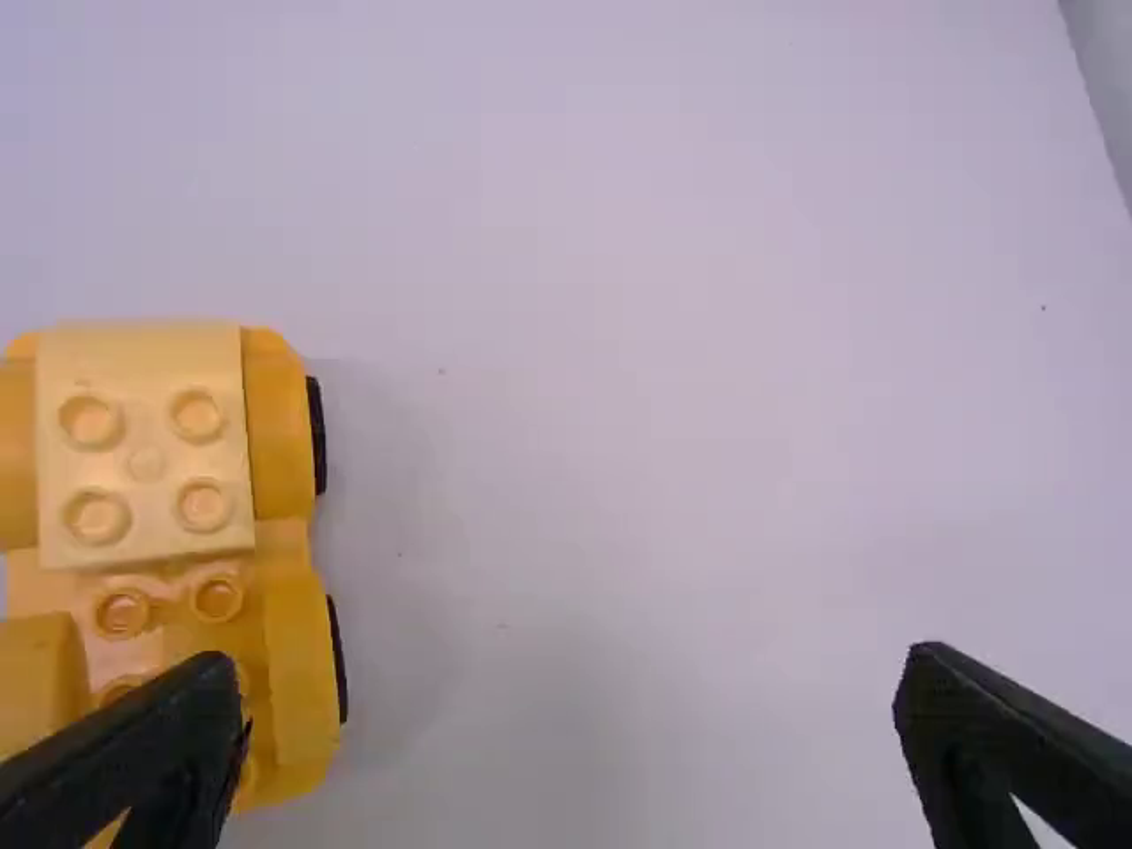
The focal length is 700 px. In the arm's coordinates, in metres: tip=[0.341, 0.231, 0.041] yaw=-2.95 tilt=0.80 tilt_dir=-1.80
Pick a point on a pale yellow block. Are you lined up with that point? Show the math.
Pale yellow block: at (138, 402)
Spot straight below the gripper: (443, 658)
Offset right in the image ≈ -0.065 m
Offset up in the image ≈ 0.045 m
Image right, in the arm's axes = (cos(yaw), sin(yaw)) = (cos(-2.95), sin(-2.95)) = (-0.982, -0.190)
Image up, in the arm's axes = (-sin(yaw), cos(yaw)) = (0.190, -0.982)
Move = offset right · image right + offset up · image up = -0.065 · (-0.982, -0.190) + 0.045 · (0.190, -0.982) = (0.072, -0.032) m
Goal = tip + move = (0.341, 0.231) + (0.072, -0.032) = (0.413, 0.199) m
Length of the move = √(0.072² + (-0.032)²) = 0.079 m
Lined up (within 0.02 m)? 0.079 ≥ 0.02, so no
